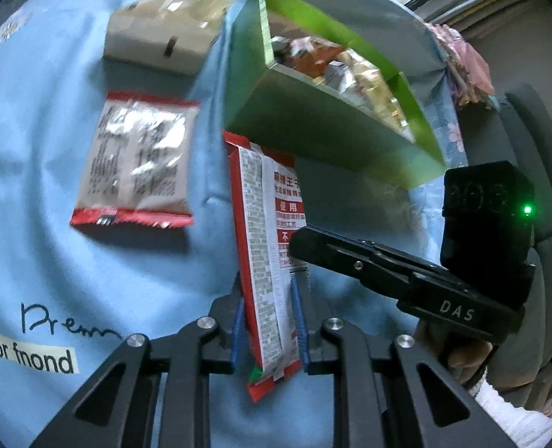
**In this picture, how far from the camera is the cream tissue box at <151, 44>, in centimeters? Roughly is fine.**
12

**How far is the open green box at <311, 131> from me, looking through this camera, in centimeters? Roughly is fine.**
16

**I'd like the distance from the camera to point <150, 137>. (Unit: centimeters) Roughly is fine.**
12

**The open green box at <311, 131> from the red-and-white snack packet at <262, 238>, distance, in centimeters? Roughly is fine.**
10

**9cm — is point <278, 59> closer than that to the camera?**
No

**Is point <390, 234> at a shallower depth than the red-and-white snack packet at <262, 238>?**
No

